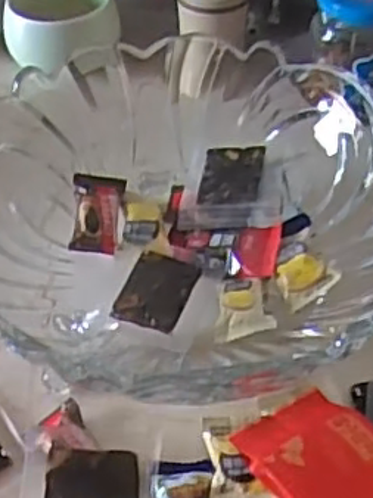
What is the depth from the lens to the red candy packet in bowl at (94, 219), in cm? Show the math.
Opposite edges: (97, 175), (97, 253)
Physical size across the view ≈ 4.2 cm
Apparent size = 253 − 175 = 78 px
Focal length ≈ 830 px
Depth = focal length × physical size ÷ apparent size = 830 × 4.2 ÷ 78 = 44.7 cm
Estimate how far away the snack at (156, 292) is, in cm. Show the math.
Opposite edges: (173, 257), (139, 326)
Physical size across the view ≈ 3.8 cm
Apparent size = √((173 − 139)² + (326 − 257)²) = 77 px
Depth = focal length × physical size ÷ apparent size = 830 × 3.8 ÷ 77 = 41.0 cm
